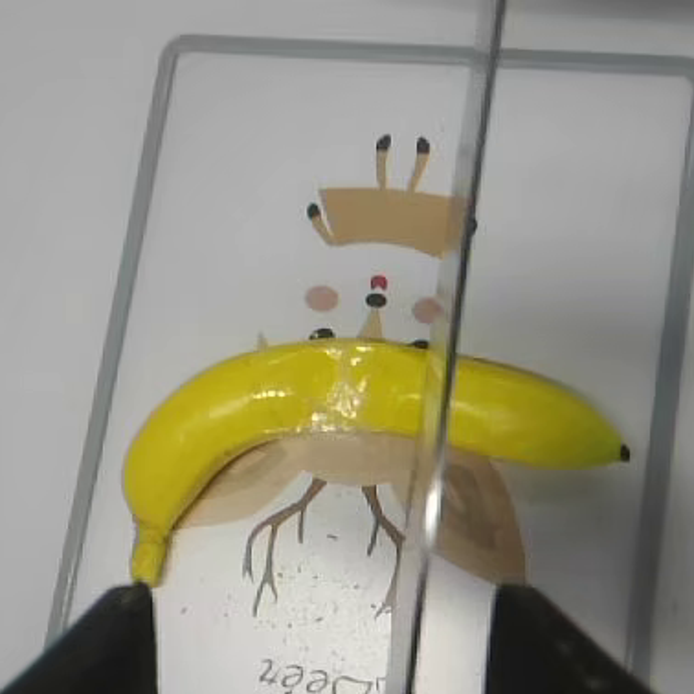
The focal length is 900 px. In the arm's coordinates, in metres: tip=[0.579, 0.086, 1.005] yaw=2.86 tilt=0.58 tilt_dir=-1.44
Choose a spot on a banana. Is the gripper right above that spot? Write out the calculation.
Banana: at (270, 393)
Where the gripper would land: (462, 605)
Gap right in the image ≈ -0.062 m
Gap up in the image ≈ 0.074 m
Image right, in the arm's axes = (cos(yaw), sin(yaw)) = (cos(2.86), sin(2.86)) = (-0.961, 0.278)
Image up, in the arm's axes = (-sin(yaw), cos(yaw)) = (-0.278, -0.961)
Move = gap right × image right + gap up × image up = -0.062 × (-0.961, 0.278) + 0.074 × (-0.278, -0.961) = (0.039, -0.088) m
Goal = tip + move = (0.579, 0.086) + (0.039, -0.088) = (0.618, -0.002) m
Distance to move = √(0.039² + (-0.088)²) = 0.096 m
Lined up (within 0.02 m)? 0.096 ≥ 0.02, so no
